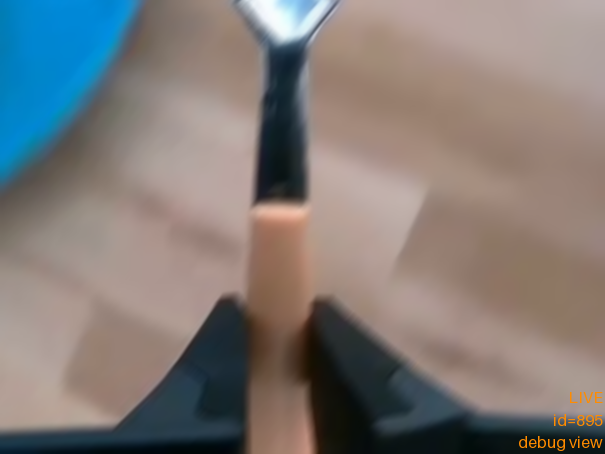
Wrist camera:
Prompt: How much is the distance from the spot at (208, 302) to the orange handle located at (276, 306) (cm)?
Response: 11.5

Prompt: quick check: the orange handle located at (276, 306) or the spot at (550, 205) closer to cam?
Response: orange handle located at (276, 306)

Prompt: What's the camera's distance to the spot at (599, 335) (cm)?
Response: 20.0

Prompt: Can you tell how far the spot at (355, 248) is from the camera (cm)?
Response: 20.6

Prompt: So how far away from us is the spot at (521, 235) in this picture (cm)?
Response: 20.4

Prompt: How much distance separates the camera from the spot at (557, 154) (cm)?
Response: 20.5

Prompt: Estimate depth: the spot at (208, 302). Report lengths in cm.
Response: 20.7

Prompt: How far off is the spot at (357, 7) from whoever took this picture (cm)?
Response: 21.3

